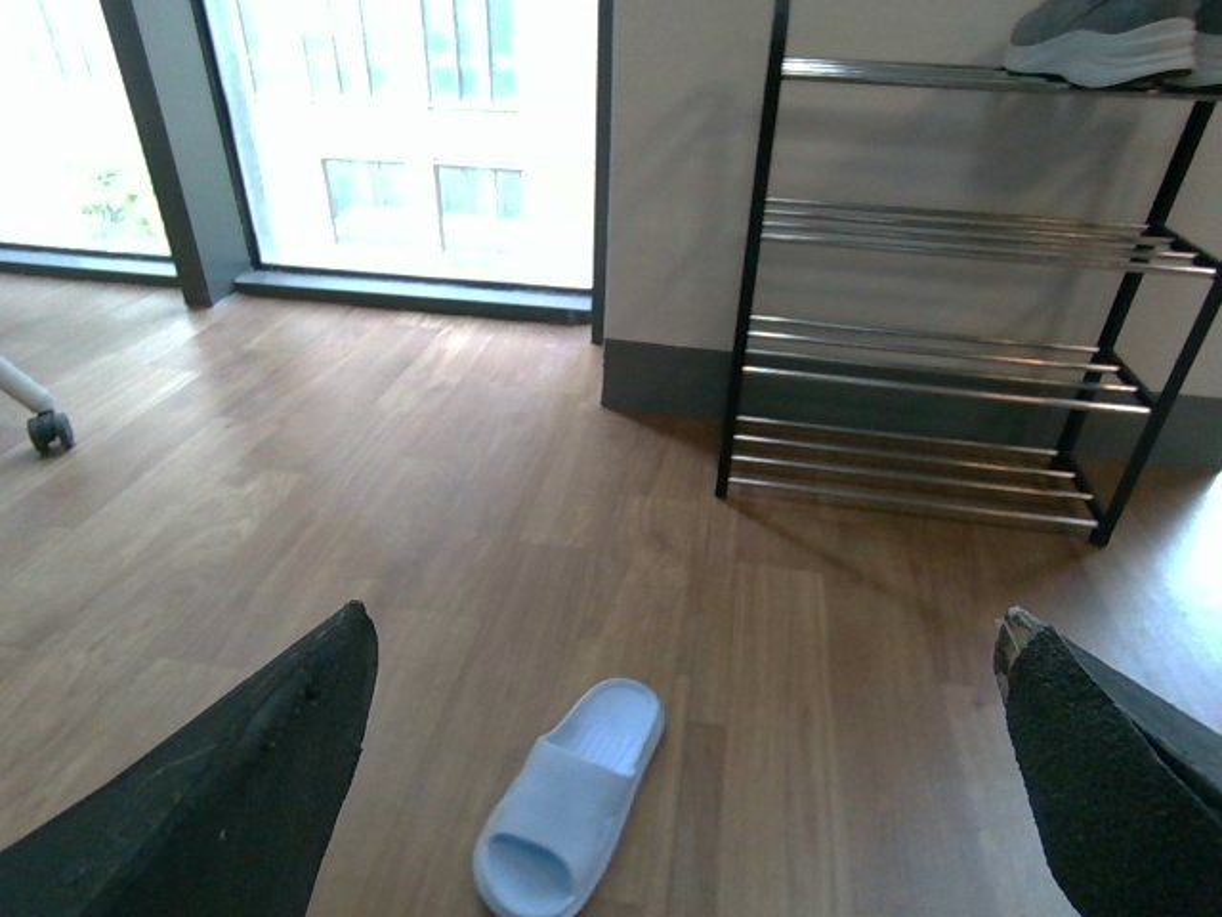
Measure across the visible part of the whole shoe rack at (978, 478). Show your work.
Real size: about 51.1 cm
Edge pixels: (952, 513), (1008, 74)
Size in the image = sqrt((1008 - 952)^2 + (513 - 74)^2) = 443 px
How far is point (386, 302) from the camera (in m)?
1.627
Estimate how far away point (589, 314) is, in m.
1.552
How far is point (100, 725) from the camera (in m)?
0.688
